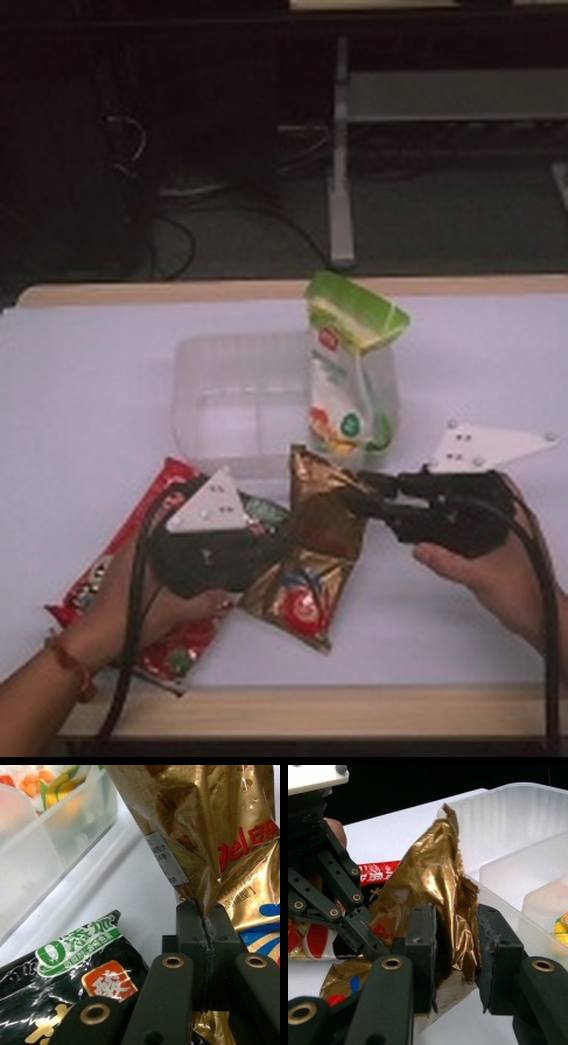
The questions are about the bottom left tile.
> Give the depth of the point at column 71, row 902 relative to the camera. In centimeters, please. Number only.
17.7
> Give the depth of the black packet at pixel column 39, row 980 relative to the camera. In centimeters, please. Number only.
10.8
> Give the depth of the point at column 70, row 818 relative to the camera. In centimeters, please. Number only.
16.6
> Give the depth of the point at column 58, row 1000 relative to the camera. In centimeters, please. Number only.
10.3
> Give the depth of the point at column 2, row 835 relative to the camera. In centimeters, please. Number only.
18.1
